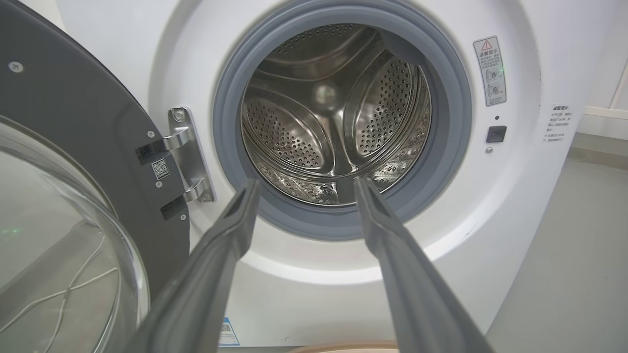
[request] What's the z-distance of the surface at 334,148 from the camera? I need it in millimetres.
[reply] The depth is 747 millimetres.
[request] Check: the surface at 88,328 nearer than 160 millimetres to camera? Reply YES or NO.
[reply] NO
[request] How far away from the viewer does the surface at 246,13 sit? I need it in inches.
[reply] I'd estimate 10.2 inches.
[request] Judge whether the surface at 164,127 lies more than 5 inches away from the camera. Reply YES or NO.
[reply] YES
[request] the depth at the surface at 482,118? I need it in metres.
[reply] Looks like 0.308 metres.
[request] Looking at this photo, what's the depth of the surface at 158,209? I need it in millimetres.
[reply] The surface at 158,209 sits about 277 millimetres away.
